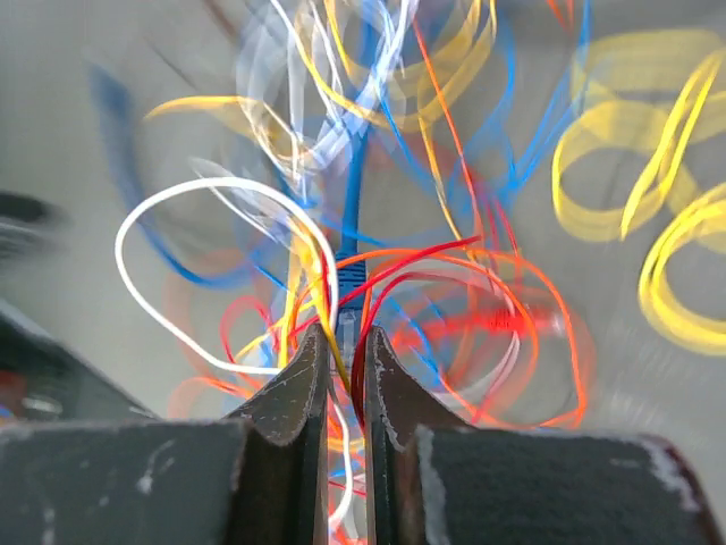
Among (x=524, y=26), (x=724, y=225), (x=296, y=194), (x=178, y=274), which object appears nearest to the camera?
(x=724, y=225)

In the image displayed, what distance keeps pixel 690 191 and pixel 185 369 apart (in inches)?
14.53

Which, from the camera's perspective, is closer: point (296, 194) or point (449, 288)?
point (449, 288)

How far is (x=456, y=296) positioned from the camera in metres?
0.282

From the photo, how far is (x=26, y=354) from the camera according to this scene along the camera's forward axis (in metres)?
0.422

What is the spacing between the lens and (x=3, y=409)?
414 millimetres

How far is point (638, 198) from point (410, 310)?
0.482ft

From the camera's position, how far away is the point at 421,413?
0.079m

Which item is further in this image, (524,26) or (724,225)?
(524,26)

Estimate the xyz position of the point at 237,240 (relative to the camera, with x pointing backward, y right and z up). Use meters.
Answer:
(-0.348, -0.098, 0.028)

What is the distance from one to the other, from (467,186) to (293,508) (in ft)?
0.847

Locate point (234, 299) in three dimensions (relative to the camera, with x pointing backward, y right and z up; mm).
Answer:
(-348, -101, -18)

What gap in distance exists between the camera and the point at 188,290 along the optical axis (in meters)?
0.366

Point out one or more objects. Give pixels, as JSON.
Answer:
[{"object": "blue cable", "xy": [349, 284]}]

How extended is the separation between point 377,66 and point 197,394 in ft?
0.939

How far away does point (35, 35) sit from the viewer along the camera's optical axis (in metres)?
0.446

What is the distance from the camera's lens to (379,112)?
302 millimetres

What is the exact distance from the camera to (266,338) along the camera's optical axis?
13.23 inches
